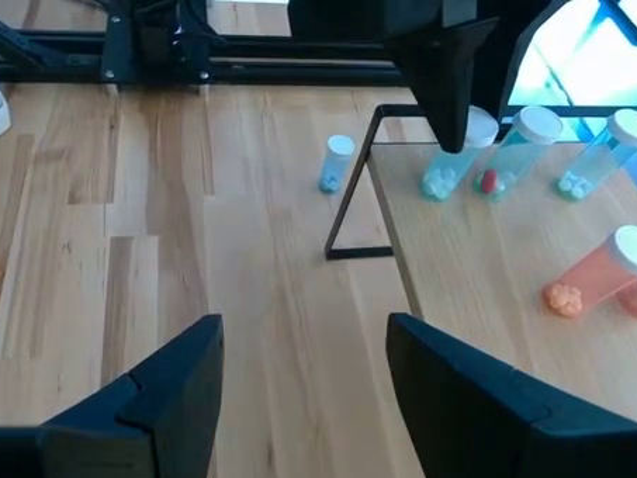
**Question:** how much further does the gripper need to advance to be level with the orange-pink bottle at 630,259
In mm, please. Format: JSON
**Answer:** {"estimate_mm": 105}

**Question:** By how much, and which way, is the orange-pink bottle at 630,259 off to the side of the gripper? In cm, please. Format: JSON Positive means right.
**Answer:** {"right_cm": 16.2}

